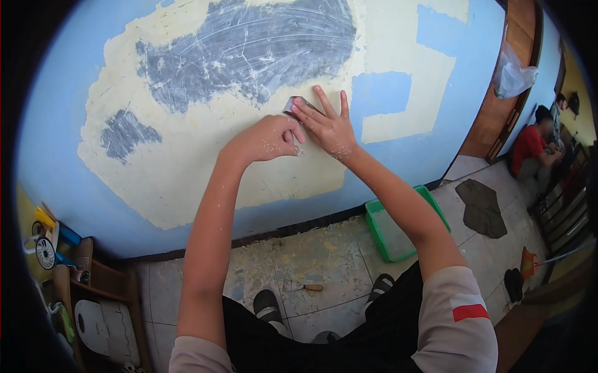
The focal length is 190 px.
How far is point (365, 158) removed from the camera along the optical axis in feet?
1.316

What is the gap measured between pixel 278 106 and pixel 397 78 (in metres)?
0.310

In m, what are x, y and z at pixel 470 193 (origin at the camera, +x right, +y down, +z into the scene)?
(1.165, 0.039, 1.029)

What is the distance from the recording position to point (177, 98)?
28.9cm

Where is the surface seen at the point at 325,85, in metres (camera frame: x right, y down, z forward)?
(0.034, -0.225, 0.377)

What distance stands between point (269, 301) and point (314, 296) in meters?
0.195

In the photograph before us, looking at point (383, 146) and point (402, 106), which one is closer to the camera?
point (402, 106)

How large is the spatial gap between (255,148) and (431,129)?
638 mm

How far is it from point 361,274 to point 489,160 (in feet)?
5.703

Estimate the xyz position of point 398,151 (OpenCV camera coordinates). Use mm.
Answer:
(325, -134, 638)

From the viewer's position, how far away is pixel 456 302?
0.153 meters

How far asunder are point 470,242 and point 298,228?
3.305 feet

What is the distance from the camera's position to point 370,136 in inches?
21.37

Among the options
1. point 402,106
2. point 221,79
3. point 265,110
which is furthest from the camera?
point 402,106

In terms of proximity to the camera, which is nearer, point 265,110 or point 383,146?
point 265,110

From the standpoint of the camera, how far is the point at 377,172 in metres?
0.377

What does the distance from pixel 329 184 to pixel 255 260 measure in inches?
20.38

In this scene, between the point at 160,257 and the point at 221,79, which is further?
the point at 160,257

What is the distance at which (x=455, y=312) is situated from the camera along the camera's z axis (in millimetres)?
141

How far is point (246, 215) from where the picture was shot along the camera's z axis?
0.681 m

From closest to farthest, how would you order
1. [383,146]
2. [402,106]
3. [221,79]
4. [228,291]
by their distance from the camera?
[221,79]
[402,106]
[383,146]
[228,291]

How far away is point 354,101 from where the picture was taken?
428mm

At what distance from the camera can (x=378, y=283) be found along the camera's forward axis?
0.728m
